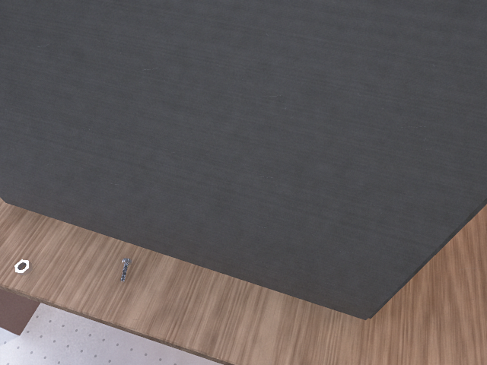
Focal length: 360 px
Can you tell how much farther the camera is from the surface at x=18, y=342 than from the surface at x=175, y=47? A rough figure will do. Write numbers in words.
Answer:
eighty-nine centimetres
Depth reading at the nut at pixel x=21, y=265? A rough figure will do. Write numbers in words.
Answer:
forty-four centimetres
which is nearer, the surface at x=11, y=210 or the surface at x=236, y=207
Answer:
the surface at x=236, y=207
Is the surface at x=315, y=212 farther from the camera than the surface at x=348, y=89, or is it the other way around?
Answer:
the surface at x=315, y=212
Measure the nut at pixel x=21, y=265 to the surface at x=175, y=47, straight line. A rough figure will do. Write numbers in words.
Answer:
thirty-nine centimetres
